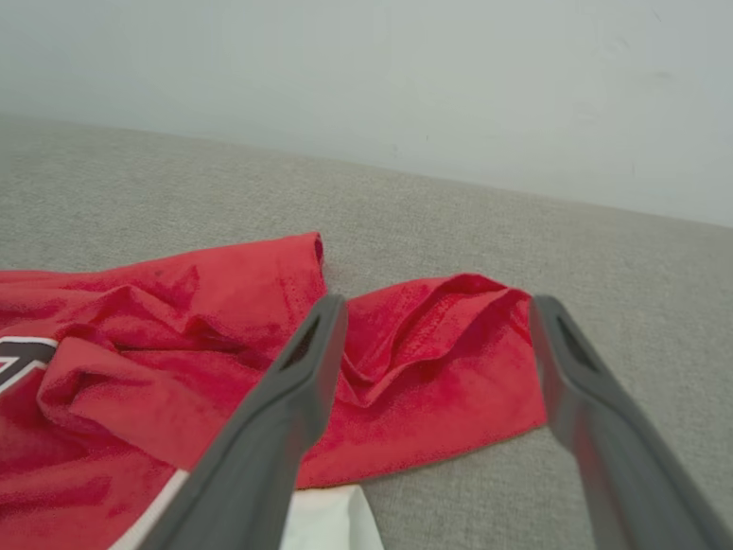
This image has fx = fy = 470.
Point column 441, row 356 is how far from the camera? Approx. 7.5 inches
Which lies at a shorter distance from the camera: point column 270, row 113 or point column 535, row 55? Point column 535, row 55
Camera distance of point column 497, row 73? Approx. 18.4 inches
What's the distance from my viewpoint to point column 106, row 22? Approx. 22.7 inches
Measure point column 497, row 73 to point column 270, row 113, straight line. Approx. 10.8 inches
What is the true 3D distance from point column 106, row 22 to point column 18, row 62? Approx. 6.8 inches
